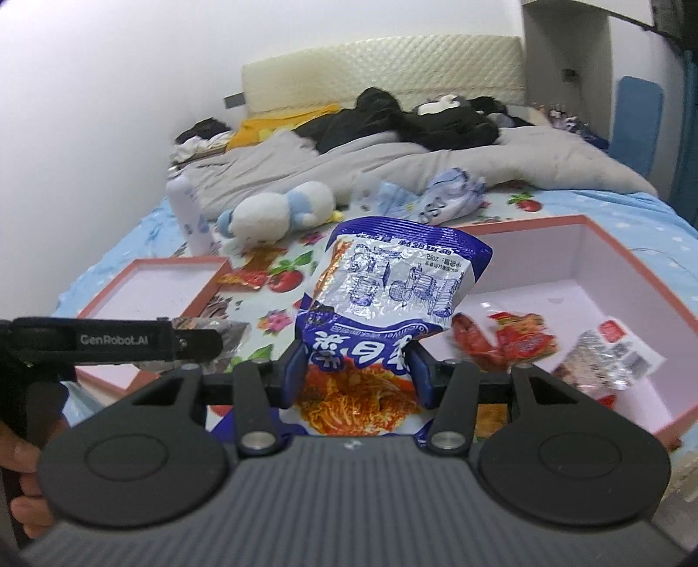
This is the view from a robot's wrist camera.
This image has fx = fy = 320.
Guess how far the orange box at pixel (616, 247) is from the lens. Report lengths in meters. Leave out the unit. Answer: 0.328
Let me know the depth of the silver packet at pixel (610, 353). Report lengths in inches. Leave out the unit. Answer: 10.1
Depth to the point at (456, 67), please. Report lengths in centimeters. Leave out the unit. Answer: 161.4
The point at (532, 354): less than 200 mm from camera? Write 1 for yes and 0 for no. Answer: 0
